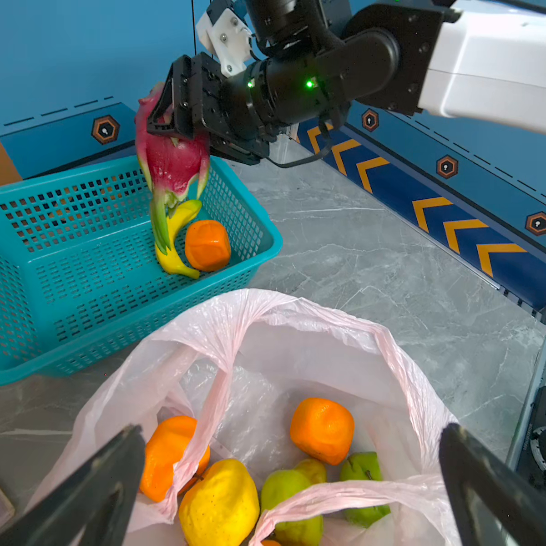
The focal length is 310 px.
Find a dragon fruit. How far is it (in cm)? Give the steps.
Pixel: (174, 160)
Opposite edges: (143, 172), (209, 159)
Size in the image = √((209 − 143)² + (172 − 159)²) = 67 px
Actual size ≈ 7.6 cm
Depth = focal length × actual size / size in the image = 310 × 7.6 / 67 = 35.2 cm
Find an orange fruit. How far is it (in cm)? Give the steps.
Pixel: (323, 425)
Opposite edges: (293, 416), (352, 442)
Size in the image = √((352 − 293)² + (442 − 416)²) = 64 px
Actual size ≈ 7.2 cm
Depth = focal length × actual size / size in the image = 310 × 7.2 / 64 = 34.9 cm
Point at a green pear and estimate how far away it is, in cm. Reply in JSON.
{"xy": [360, 467], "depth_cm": 33.6}
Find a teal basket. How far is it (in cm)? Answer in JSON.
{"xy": [63, 289], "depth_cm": 44.5}
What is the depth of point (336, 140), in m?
0.79
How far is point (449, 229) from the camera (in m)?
0.70
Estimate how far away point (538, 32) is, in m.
0.17
